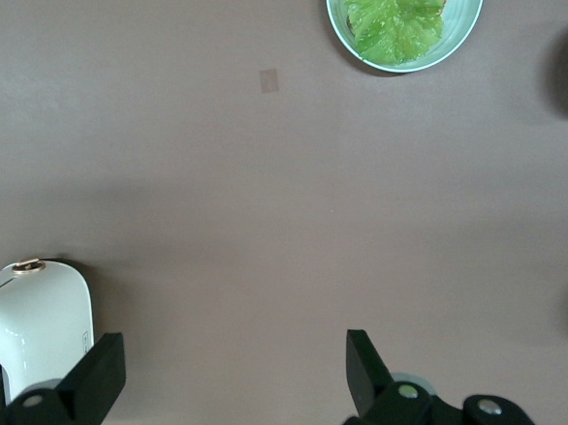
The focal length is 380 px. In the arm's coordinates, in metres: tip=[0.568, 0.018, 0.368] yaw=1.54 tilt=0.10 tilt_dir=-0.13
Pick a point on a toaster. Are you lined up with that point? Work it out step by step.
Toaster: at (19, 323)
Spot straight below the gripper: (256, 190)
Gap right in the image ≈ -0.262 m
Gap up in the image ≈ -0.121 m
Image right, in the arm's axes = (cos(yaw), sin(yaw)) = (cos(1.54), sin(1.54)) = (0.031, 1.000)
Image up, in the arm's axes = (-sin(yaw), cos(yaw)) = (-1.000, 0.031)
Move = gap right × image right + gap up × image up = -0.262 × (0.031, 1.000) + (-0.121) × (-1.000, 0.031) = (0.113, -0.266) m
Goal = tip + move = (0.568, 0.018) + (0.113, -0.266) = (0.681, -0.248) m
Distance to move = √(0.113² + (-0.266)²) = 0.289 m
Lined up (within 0.02 m)? 0.289 ≥ 0.02, so no
